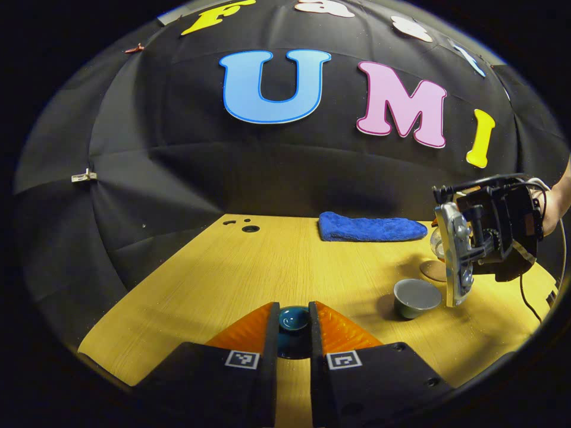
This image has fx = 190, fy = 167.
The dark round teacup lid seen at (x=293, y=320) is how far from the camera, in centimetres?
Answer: Maybe 11.4cm.
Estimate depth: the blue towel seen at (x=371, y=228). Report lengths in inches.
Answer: The camera is 21.2in from the blue towel seen at (x=371, y=228).
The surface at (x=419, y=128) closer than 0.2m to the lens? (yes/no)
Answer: No
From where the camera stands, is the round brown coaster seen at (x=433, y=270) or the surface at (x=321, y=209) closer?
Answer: The round brown coaster seen at (x=433, y=270) sits closer.
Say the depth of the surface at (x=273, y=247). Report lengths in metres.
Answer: It's 0.451m away.
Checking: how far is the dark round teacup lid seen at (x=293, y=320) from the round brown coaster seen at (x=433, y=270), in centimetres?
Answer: Somewhere around 37.4cm.
